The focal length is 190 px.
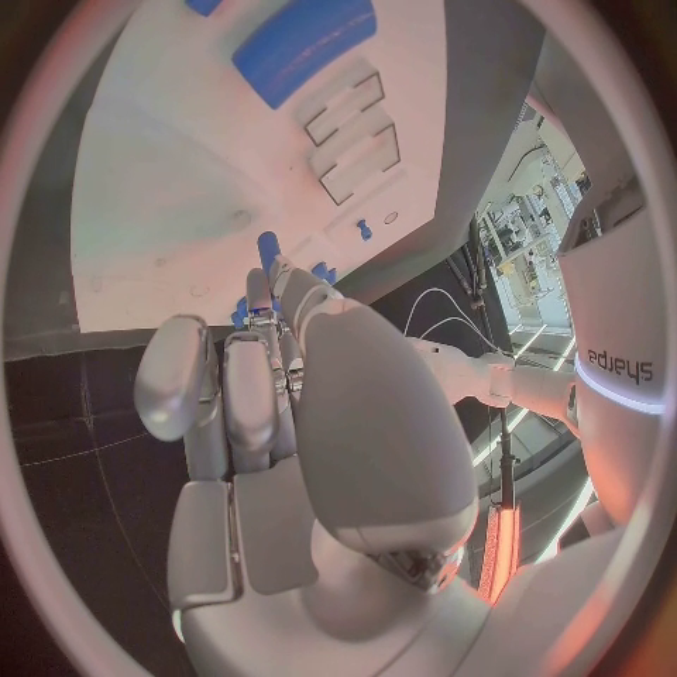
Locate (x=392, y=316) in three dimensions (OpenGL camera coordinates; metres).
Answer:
(0.240, 0.066, -0.729)

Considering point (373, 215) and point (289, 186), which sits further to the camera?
point (373, 215)

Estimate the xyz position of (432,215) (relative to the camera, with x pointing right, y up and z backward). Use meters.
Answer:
(0.177, 0.174, -0.283)

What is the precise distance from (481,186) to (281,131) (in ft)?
1.199

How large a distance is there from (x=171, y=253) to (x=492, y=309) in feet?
5.440

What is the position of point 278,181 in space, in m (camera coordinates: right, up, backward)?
(-0.043, 0.101, -0.130)

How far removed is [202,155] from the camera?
8.2 centimetres

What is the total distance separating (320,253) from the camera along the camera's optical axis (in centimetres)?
25.3

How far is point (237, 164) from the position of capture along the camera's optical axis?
0.330ft

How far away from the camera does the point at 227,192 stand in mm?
115

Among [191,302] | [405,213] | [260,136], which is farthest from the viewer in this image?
[405,213]

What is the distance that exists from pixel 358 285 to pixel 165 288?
0.399m

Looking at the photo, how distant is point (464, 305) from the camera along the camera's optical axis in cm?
65.9

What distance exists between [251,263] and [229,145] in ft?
0.410

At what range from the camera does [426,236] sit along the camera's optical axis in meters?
0.362

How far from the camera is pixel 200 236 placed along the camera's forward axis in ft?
0.440

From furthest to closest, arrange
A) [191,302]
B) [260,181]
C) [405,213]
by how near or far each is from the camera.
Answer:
[405,213] → [191,302] → [260,181]

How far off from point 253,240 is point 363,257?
0.206m

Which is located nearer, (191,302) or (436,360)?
(191,302)

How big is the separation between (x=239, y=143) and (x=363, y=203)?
0.141m

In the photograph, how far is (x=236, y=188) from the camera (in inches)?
4.58

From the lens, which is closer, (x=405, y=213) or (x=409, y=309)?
(x=405, y=213)

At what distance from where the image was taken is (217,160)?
0.090 metres
